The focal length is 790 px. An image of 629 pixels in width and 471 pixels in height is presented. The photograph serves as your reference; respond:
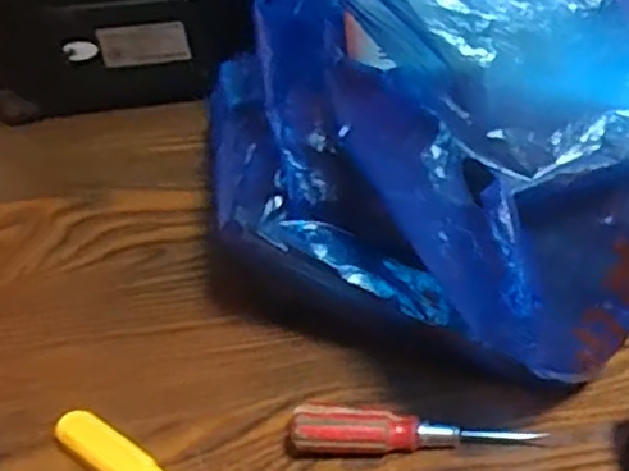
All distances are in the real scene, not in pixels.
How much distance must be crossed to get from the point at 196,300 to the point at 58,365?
0.083 m

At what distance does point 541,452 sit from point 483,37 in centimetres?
20.8

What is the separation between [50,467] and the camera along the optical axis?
424mm

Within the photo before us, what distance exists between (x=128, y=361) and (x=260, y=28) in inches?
8.03

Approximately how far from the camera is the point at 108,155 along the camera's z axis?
0.698 meters

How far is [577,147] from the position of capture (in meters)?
0.332

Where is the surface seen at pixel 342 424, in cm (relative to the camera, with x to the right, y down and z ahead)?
(1.5, 9.4, 39.4)

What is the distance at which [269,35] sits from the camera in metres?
0.444

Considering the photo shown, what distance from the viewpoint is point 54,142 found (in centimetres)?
66.6

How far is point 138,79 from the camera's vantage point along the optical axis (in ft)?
2.077

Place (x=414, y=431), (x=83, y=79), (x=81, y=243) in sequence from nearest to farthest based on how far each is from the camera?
(x=414, y=431) < (x=81, y=243) < (x=83, y=79)

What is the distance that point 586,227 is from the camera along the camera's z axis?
35.3 centimetres

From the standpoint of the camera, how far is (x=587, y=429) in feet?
1.287

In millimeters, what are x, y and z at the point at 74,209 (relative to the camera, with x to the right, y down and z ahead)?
(-150, -16, 564)

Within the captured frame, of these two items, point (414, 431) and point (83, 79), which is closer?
point (414, 431)

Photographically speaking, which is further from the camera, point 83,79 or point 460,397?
point 83,79

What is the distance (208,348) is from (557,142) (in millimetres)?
247

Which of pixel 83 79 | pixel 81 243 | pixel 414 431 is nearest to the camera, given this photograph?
pixel 414 431

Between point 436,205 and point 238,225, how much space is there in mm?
122

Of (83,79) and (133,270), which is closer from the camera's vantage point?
(133,270)

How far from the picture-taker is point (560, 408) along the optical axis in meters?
0.404

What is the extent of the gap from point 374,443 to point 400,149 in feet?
0.478

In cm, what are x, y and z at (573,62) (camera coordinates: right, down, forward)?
(11.0, -7.4, 32.7)
